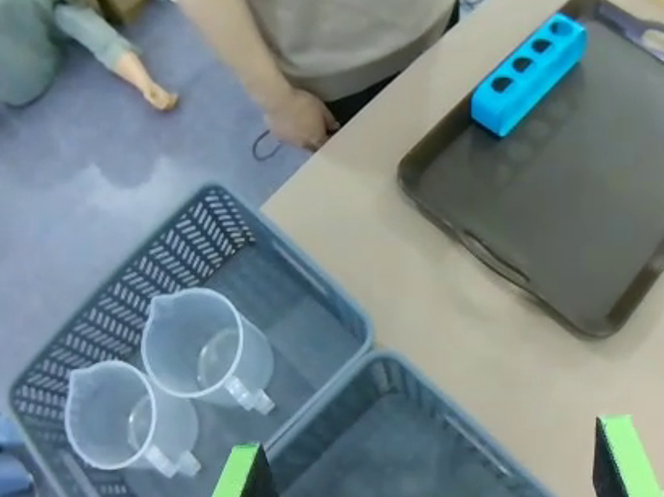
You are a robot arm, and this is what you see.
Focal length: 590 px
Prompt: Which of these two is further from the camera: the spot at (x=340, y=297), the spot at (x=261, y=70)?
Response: spot at (x=261, y=70)

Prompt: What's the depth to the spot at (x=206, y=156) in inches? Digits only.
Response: 72.6

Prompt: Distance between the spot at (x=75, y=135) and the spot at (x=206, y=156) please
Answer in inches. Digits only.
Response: 22.8

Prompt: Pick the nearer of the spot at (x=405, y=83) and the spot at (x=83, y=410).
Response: spot at (x=83, y=410)

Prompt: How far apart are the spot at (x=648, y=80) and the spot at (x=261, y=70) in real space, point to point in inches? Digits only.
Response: 19.2

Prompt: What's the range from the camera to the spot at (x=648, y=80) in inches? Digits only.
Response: 25.2

